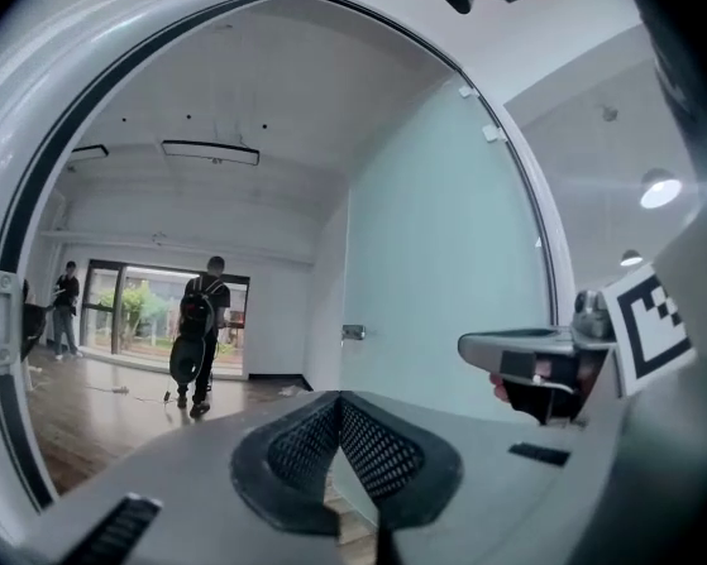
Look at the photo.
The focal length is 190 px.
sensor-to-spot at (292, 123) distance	6.2 feet.
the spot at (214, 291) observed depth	5.2 feet.
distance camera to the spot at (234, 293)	9.7 feet.
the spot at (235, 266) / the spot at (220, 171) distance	5.3 feet.
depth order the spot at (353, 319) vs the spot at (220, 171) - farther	The spot at (220, 171).
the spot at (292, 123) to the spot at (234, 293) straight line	9.1 feet.
